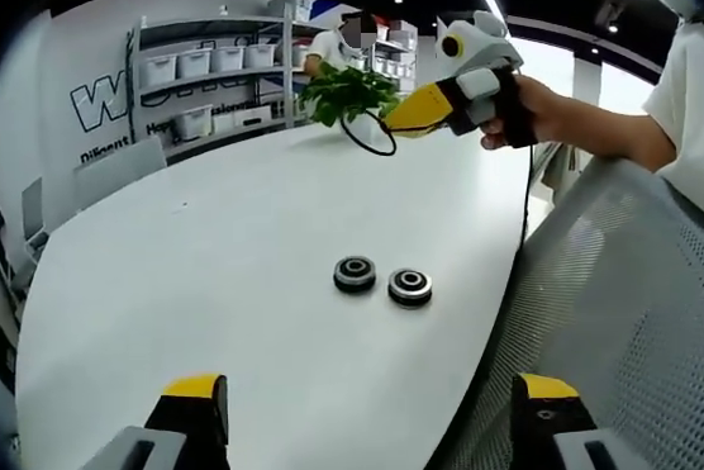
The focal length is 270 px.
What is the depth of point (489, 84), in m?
0.159
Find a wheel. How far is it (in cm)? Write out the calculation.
Pixel: (356, 274)
Edges: (333, 274), (375, 274)
Size in the image = 375 − 333 = 42 px
Real size ≈ 4.1 cm
Depth = focal length × real size ÷ size in the image = 270 × 4.1 ÷ 42 = 26.4 cm
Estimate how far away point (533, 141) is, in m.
0.227
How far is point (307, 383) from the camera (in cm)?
18.1
